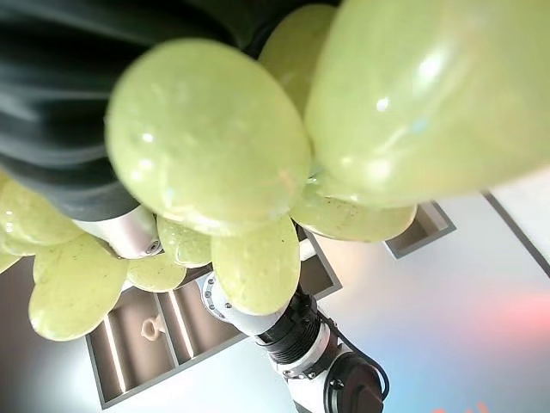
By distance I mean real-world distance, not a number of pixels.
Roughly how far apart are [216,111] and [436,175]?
0.148 ft

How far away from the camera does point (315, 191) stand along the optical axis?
7.5 cm

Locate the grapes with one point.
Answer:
(206,138)

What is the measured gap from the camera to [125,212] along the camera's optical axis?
0.067m

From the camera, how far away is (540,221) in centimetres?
111.3

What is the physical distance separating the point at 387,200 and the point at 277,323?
0.214 m

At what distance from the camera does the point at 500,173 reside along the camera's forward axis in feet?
0.184

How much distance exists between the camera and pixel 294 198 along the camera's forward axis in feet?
0.203

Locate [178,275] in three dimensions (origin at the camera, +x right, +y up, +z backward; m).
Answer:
(-0.037, -0.025, -0.122)

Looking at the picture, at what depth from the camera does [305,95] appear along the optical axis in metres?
0.059

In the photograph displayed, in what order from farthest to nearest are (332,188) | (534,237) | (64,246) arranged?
(534,237) > (64,246) > (332,188)

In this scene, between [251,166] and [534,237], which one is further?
[534,237]

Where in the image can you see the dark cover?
(60,95)

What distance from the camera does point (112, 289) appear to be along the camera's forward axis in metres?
0.094

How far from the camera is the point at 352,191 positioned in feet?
0.213

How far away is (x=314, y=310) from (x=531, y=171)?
0.781ft

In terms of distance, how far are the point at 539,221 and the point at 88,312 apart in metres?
1.591

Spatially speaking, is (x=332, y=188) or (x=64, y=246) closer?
(x=332, y=188)

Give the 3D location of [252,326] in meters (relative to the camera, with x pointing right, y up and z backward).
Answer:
(-0.008, -0.095, -0.245)
